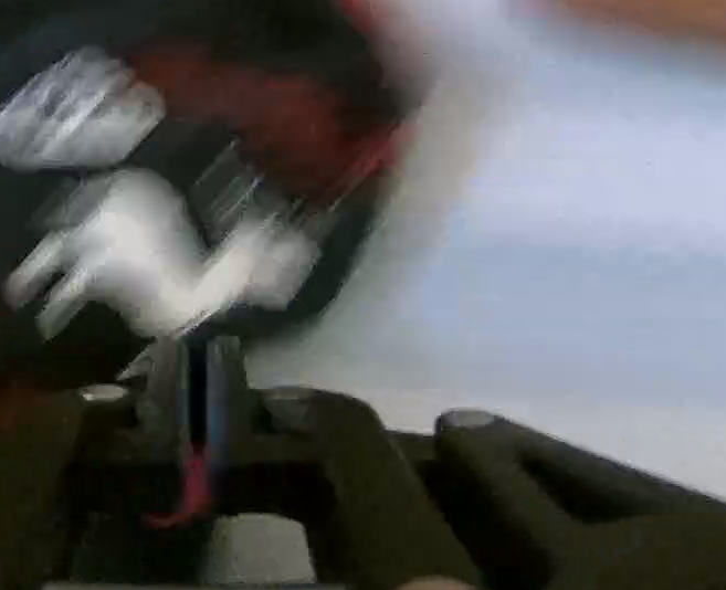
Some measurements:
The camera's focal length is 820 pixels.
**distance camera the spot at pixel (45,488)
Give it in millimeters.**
~72mm

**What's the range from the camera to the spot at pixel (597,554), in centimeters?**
~6.8cm

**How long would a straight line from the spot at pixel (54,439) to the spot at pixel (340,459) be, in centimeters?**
~3.0cm

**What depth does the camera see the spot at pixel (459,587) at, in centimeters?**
~6.3cm

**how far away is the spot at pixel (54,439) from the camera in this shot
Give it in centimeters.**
~8.2cm

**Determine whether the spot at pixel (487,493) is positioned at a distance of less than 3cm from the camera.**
No

